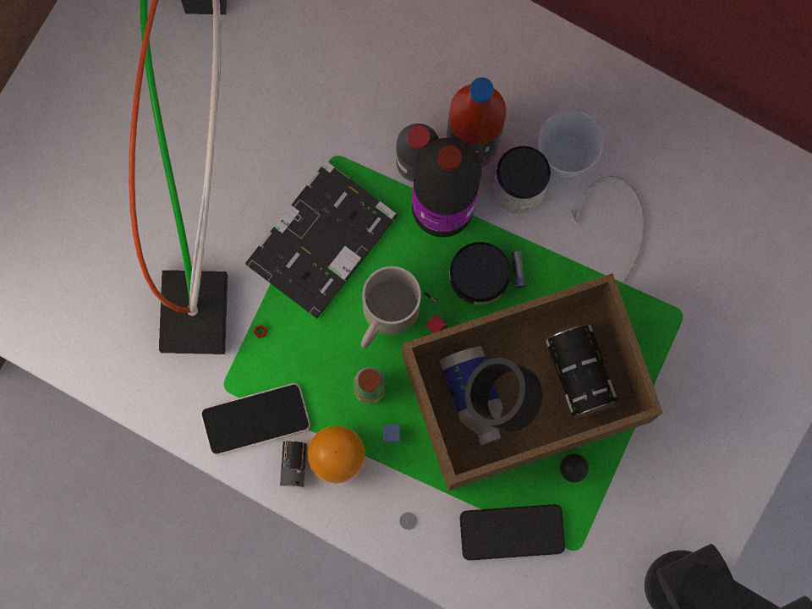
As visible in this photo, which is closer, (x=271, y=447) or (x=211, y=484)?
(x=271, y=447)

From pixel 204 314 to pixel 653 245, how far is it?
0.64m

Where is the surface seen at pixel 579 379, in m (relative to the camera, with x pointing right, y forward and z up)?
(0.237, 2.910, -0.102)

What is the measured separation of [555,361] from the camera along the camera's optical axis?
2935 mm

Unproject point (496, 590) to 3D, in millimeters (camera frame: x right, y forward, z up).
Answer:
(124, 2930, -394)

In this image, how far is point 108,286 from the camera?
9.814 ft

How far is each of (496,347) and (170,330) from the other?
0.46m

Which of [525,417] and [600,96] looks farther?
[600,96]

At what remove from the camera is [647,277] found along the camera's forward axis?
9.849ft

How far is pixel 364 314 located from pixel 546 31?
1.608 ft

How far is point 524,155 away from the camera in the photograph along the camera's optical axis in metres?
2.92

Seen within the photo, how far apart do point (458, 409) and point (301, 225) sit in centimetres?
34.3

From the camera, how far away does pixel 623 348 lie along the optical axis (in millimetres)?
2936

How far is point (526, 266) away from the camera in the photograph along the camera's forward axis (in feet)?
9.85

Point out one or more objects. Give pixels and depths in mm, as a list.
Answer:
- cup (570, 142): 3027 mm
- can (581, 370): 2910 mm

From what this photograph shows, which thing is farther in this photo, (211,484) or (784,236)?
(211,484)

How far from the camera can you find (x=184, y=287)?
295.9cm

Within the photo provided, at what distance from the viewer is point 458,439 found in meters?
2.96
